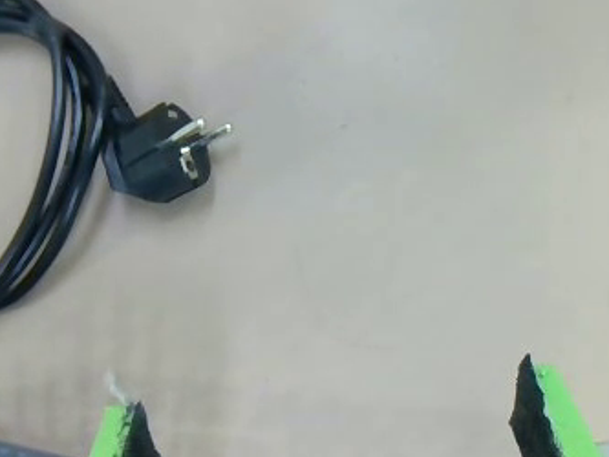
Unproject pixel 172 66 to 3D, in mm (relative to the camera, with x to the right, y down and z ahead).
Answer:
(-59, -72, 286)

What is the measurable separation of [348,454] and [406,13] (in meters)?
0.194

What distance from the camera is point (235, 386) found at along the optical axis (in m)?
0.285

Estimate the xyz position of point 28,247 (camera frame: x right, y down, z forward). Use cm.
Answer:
(-12.2, 0.8, 27.6)

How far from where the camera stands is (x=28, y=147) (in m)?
0.293

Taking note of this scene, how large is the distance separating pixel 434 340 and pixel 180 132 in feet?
0.448

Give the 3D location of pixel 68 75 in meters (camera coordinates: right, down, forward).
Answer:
(-0.103, -0.066, 0.273)

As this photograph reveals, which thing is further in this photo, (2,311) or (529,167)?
(2,311)

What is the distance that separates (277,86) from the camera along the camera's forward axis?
281 millimetres

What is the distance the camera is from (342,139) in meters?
0.279

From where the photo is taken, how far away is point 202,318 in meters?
0.286

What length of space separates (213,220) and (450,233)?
0.333 feet

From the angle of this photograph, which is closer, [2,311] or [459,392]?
[459,392]

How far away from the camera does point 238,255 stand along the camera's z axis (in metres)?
0.284

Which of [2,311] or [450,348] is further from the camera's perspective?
[2,311]

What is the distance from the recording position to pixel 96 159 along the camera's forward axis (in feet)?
0.911

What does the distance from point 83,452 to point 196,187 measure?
140 millimetres

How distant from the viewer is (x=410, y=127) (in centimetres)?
27.6

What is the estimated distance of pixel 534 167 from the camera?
0.270 meters

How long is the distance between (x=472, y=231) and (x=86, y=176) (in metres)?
0.167

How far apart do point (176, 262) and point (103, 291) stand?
38mm
